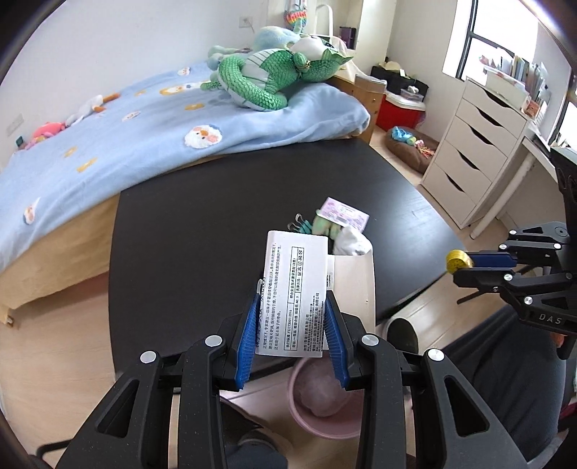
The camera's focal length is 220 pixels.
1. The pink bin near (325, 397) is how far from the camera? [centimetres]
About 46.1 centimetres
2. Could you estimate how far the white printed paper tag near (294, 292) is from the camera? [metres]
About 0.110 metres
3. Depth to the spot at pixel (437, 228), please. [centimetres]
About 34.5 centimetres
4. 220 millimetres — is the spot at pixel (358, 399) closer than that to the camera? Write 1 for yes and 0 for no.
0
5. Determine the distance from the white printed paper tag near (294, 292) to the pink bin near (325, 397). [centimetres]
About 51.1 centimetres
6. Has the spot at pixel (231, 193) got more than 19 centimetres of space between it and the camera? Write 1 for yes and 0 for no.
1
